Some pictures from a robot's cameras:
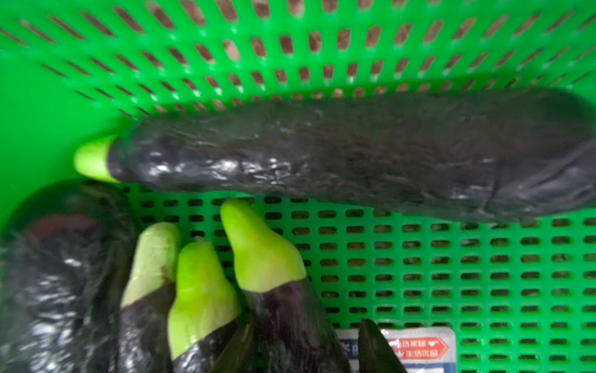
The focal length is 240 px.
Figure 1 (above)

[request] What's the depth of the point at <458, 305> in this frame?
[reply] Roughly 10.1 centimeters from the viewpoint.
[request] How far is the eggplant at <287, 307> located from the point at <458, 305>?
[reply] Around 7.6 centimeters.
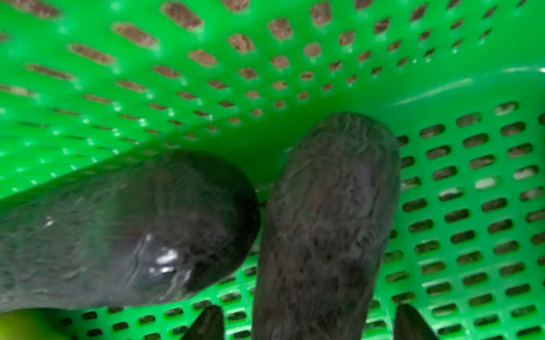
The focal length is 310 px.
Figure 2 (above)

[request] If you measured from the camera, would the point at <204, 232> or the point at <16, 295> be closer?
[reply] The point at <204, 232> is nearer the lens.
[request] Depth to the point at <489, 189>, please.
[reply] 9.5 centimeters.
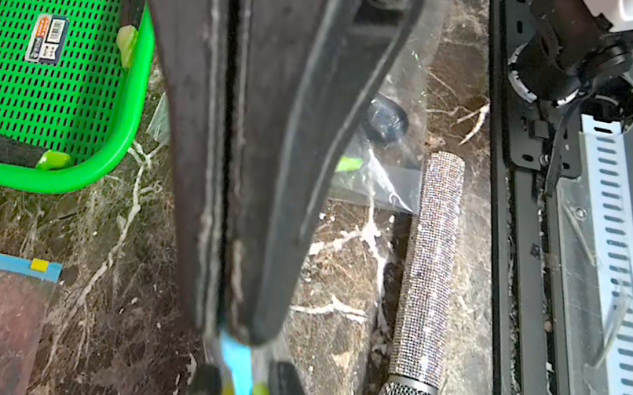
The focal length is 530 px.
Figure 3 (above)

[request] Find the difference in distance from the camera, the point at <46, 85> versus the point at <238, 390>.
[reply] 40.8 centimeters more distance.
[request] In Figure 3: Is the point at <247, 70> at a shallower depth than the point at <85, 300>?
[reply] Yes
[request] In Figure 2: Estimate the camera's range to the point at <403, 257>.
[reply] The point at <403, 257> sits about 10.7 centimeters away.
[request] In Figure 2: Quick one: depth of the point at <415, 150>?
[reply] Close to 9.7 centimeters.
